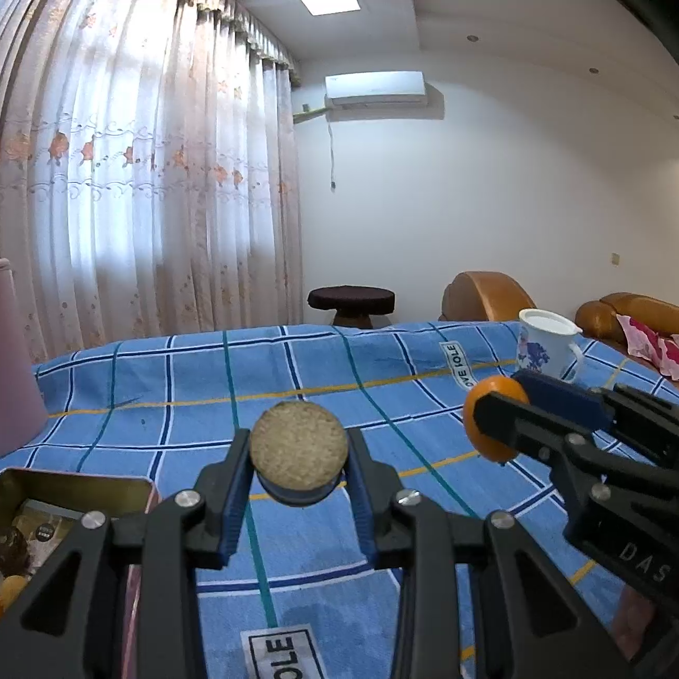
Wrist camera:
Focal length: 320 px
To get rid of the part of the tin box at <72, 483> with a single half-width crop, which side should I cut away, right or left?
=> left
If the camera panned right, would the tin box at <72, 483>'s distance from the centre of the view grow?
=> yes
